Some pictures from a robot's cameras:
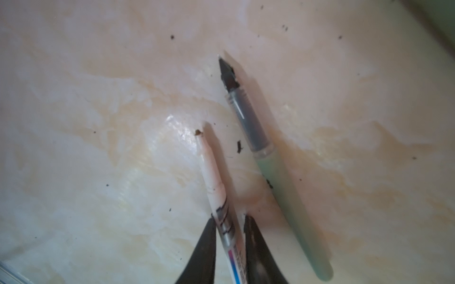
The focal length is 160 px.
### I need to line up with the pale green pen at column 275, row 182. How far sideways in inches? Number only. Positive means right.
0.9

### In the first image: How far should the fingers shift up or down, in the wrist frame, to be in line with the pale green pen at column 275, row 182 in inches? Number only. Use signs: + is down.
-1.4

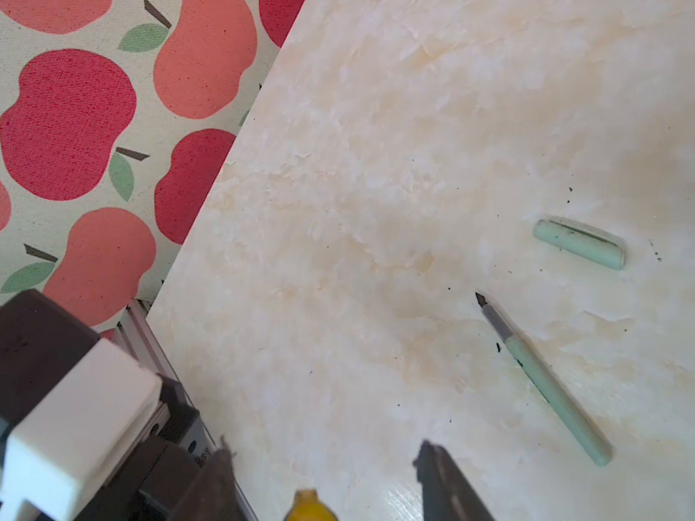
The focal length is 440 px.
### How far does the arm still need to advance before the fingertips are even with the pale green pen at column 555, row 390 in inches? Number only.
5.5

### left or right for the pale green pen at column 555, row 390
right

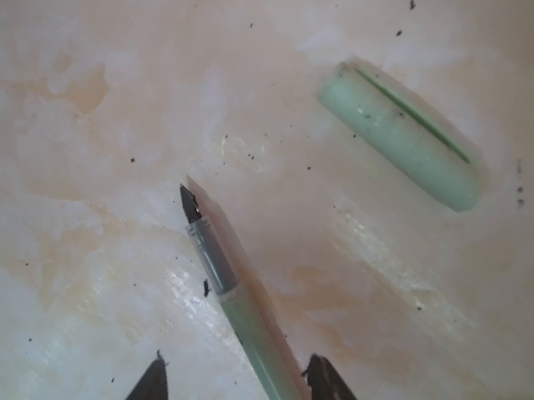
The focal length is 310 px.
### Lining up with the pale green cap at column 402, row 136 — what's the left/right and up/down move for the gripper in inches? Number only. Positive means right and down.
(2.0, -2.4)

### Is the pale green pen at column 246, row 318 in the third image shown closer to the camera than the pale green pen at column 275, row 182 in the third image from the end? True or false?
false

